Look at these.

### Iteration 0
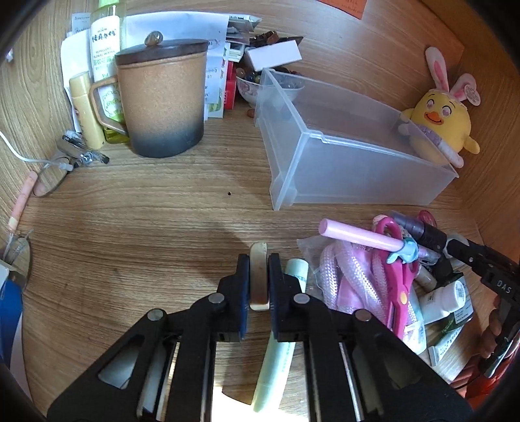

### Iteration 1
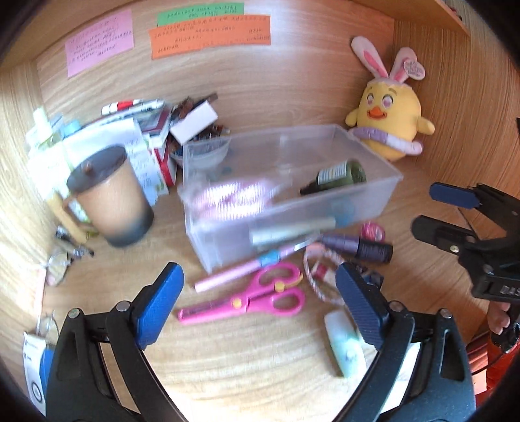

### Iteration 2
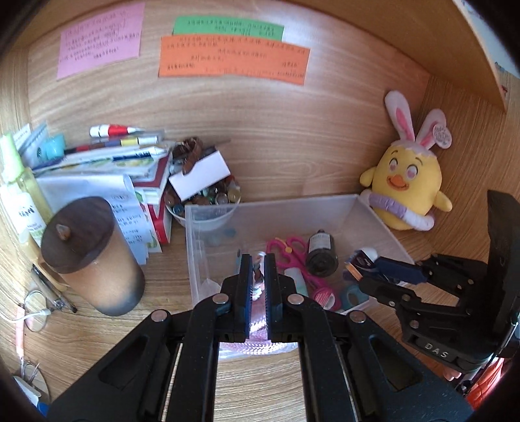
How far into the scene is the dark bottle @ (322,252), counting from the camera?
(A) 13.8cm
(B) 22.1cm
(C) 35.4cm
(B)
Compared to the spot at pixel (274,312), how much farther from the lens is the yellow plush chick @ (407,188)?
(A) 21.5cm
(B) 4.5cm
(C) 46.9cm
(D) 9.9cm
(A)
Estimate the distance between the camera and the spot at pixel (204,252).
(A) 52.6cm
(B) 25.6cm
(B)
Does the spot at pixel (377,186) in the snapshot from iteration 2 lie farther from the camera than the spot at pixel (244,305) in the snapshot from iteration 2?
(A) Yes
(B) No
(A)
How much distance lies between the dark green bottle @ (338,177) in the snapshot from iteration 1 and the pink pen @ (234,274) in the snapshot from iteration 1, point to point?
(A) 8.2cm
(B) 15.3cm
(B)
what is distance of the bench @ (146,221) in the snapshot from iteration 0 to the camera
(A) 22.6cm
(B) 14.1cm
(B)
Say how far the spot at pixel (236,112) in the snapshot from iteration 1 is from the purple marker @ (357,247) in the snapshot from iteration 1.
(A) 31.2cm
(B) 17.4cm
(A)
